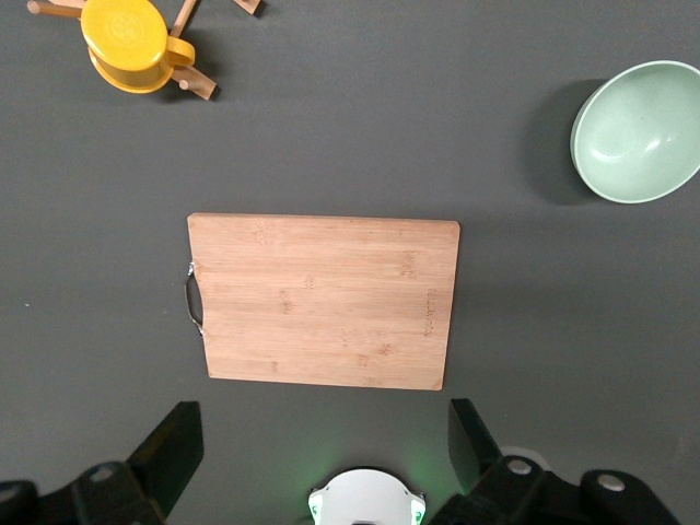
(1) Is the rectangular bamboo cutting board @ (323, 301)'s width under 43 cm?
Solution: yes
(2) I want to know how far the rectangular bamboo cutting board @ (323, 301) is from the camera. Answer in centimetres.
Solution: 54.8
